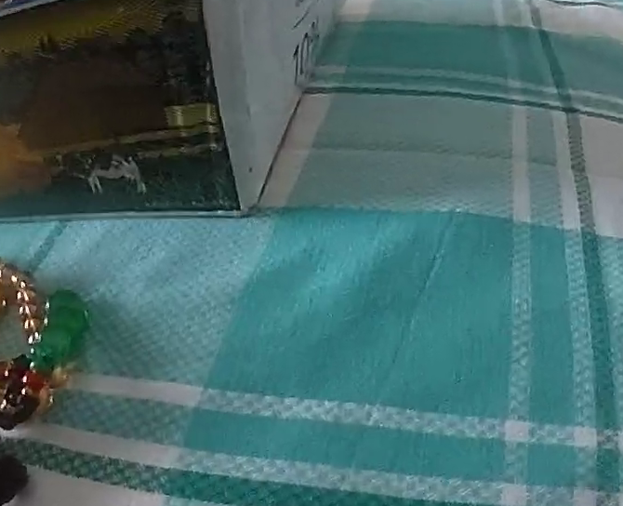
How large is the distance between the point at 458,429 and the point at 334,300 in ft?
0.162

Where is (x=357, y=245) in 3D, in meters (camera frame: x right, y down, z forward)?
(0.013, -0.002, 0.168)

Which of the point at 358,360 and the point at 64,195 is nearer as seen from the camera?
the point at 358,360

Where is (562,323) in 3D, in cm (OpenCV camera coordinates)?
(6.6, 1.7, 14.0)

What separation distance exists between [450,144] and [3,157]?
0.523ft

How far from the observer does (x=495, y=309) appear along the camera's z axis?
14.5 centimetres

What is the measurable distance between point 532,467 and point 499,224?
81mm

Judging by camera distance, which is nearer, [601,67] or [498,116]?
[498,116]

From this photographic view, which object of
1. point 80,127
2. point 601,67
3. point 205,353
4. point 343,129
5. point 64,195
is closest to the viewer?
point 205,353

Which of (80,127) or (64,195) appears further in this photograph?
(64,195)

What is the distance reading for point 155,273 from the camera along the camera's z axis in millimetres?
168

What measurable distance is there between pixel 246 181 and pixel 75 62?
65mm

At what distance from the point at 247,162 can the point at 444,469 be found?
0.349 ft

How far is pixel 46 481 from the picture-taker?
121 millimetres

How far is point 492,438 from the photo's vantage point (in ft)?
0.387

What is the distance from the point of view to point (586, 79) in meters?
0.243

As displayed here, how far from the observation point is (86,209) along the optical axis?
0.191 m

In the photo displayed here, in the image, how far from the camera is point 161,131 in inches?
6.49

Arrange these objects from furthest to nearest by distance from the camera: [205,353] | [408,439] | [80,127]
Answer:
[80,127], [205,353], [408,439]

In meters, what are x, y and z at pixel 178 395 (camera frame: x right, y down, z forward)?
(-0.033, 0.034, 0.135)

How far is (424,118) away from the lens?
0.716 feet

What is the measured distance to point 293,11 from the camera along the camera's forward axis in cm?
17.2
